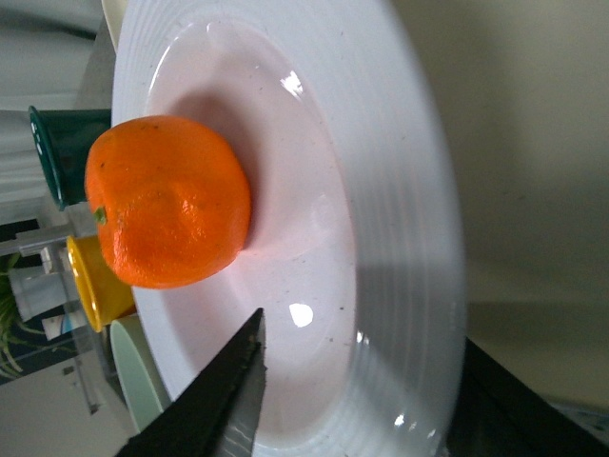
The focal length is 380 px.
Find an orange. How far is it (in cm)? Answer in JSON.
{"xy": [167, 188], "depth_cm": 12.9}
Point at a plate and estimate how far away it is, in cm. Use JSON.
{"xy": [314, 89], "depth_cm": 8.6}
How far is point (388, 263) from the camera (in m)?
0.079
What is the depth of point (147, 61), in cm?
17.5
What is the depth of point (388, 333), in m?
0.082
